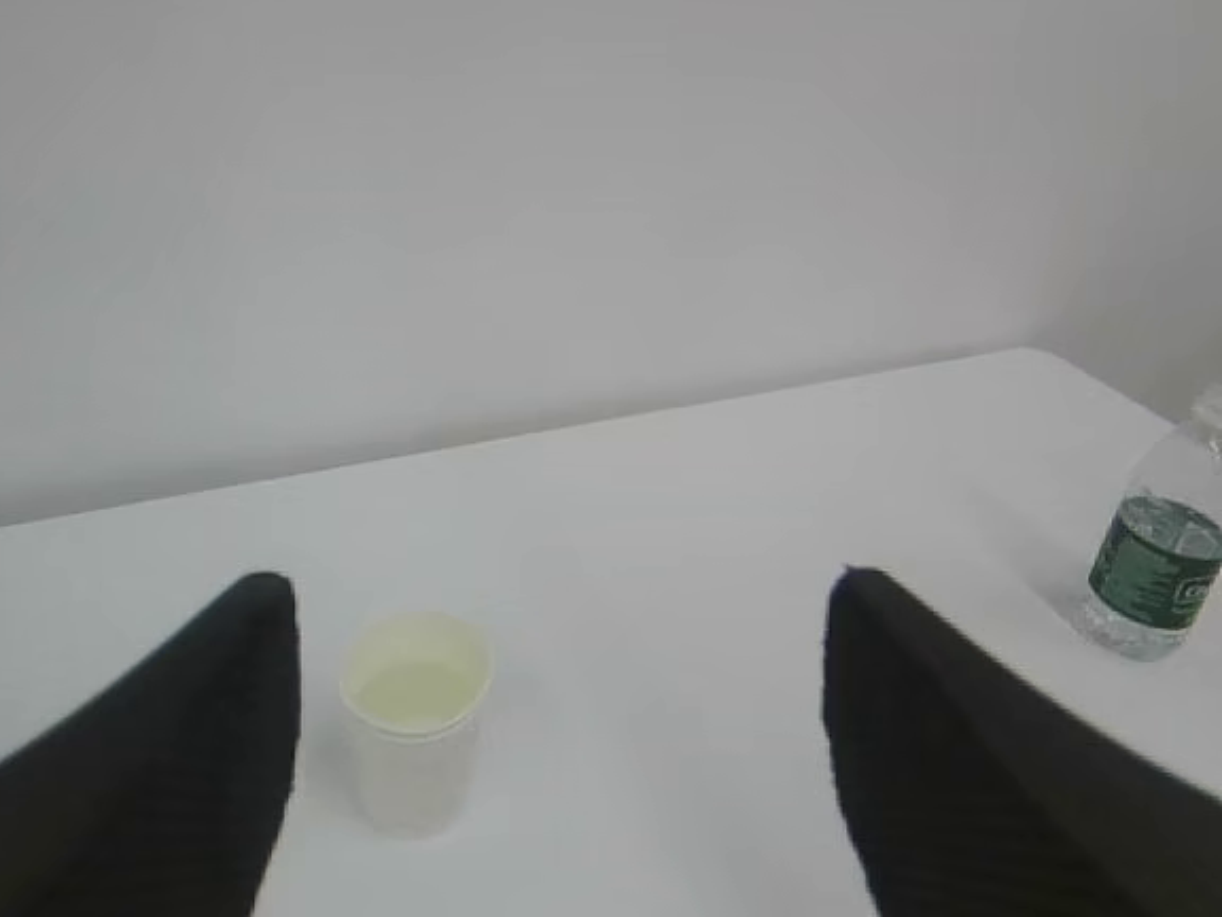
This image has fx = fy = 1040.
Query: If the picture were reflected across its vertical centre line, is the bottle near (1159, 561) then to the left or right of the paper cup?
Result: left
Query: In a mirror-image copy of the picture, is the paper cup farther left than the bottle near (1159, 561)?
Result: no
